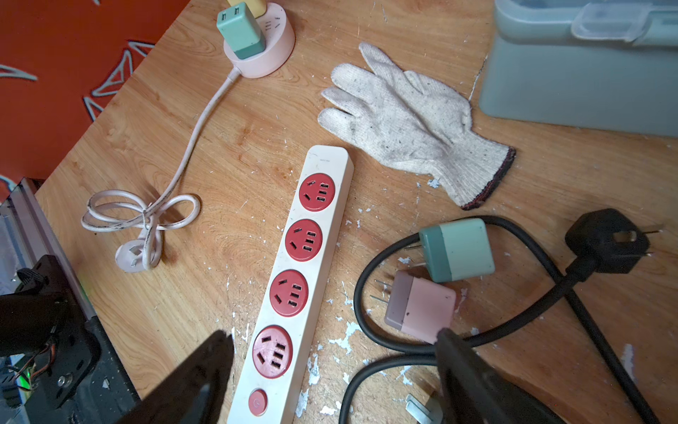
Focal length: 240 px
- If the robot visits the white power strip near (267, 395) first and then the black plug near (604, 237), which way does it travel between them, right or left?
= right
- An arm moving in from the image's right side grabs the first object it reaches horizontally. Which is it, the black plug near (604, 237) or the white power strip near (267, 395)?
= the black plug
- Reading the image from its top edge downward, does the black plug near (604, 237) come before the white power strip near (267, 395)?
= yes
